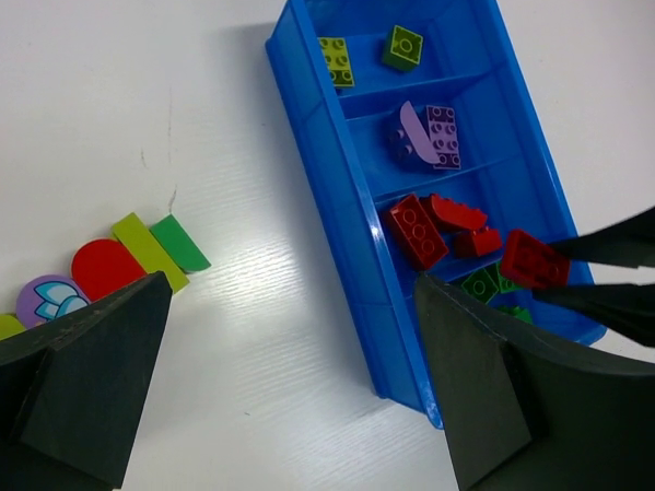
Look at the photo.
Q: After swapping the positions of the purple printed tile at (x=50, y=296) and the green brick at (x=478, y=285) in an editor, which side of the green brick at (x=478, y=285) is the purple printed tile at (x=50, y=296) on, right or left?
A: right
Q: In a camera coordinate system whose z axis points into the scene, would the green lego at (x=404, y=45) sit at a lower z than the purple printed tile at (x=50, y=296)?
A: no
Q: Sweeping the purple printed tile at (x=50, y=296) farther from the green lego at (x=404, y=45): fingers go on which side of the purple printed tile at (x=50, y=296), right or left, in the camera view?
A: right
Q: A list sorted from nearest to farthest from the camera puts the green brick at (x=478, y=285) before the purple printed tile at (x=50, y=296). Is that order wrong or correct?
A: wrong
Q: Starting a slow downward pan at the top of the picture, which would a viewer see before the other: the green brick at (x=478, y=285) or the green lego at (x=404, y=45)?
A: the green lego
Q: If paint floods the photo upward from the bottom, does the green brick at (x=478, y=285) stay clear of it longer than the green lego at (x=404, y=45)?
A: no
